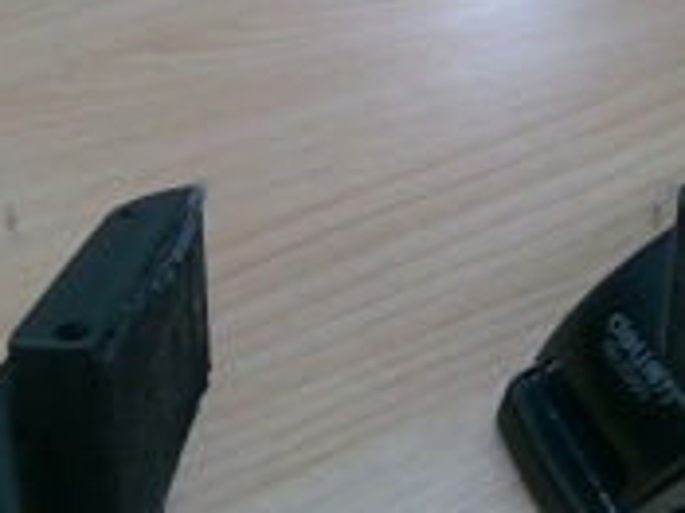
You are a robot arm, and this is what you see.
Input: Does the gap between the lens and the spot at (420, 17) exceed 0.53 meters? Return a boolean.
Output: False
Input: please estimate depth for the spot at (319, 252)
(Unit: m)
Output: 0.252 meters.
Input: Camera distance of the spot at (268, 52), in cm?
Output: It's about 31.2 centimeters away.
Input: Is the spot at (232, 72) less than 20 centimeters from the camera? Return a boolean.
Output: False
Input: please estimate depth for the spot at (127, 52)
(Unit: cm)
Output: The spot at (127, 52) sits about 31.6 centimeters away.
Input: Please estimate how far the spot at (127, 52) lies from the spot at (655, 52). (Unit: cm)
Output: Around 19.5 centimeters.
